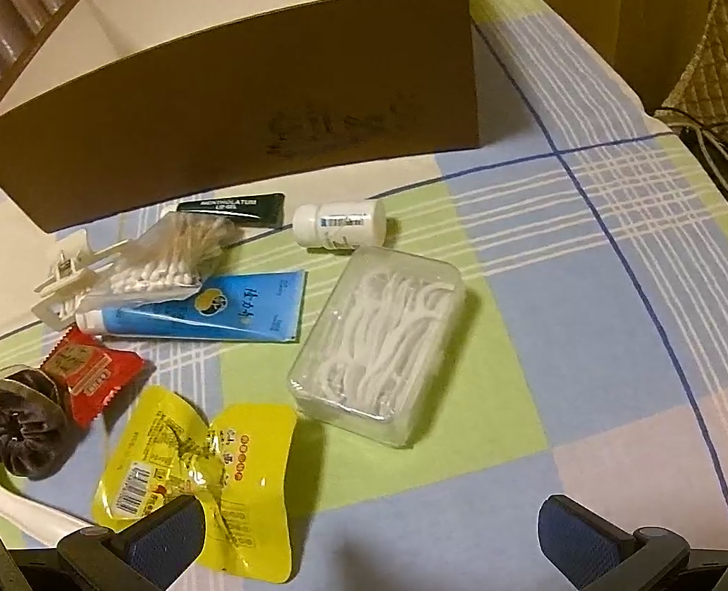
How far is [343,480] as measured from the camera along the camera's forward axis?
0.225 metres

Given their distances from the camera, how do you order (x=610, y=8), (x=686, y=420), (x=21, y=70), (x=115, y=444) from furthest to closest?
(x=610, y=8) → (x=21, y=70) → (x=115, y=444) → (x=686, y=420)

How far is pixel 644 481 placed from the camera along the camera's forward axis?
0.639ft

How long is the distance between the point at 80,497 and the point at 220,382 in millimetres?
107

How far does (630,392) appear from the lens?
218 mm

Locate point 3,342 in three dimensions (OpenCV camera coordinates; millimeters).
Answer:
(-271, 25, 328)

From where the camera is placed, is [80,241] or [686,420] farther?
[80,241]

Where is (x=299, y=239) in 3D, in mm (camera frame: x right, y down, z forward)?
(-35, -31, 290)

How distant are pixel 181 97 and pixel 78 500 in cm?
23.7

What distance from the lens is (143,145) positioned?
30.7cm

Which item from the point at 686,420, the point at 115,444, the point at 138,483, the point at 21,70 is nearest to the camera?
the point at 686,420

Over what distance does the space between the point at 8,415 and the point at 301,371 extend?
180 mm

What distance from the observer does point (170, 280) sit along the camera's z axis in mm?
258

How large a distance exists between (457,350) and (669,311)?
0.369 ft

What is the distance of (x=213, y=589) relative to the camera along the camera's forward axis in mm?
207

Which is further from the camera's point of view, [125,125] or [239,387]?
[125,125]

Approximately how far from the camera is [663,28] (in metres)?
0.716

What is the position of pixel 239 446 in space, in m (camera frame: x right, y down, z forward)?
(-0.056, 0.066, 0.222)

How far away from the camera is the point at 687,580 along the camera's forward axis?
0.068 m

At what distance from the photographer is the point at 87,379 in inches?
10.35

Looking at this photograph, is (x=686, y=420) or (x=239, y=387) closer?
(x=686, y=420)

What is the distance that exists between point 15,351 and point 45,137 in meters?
0.153

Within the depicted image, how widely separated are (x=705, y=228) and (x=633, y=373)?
0.358ft
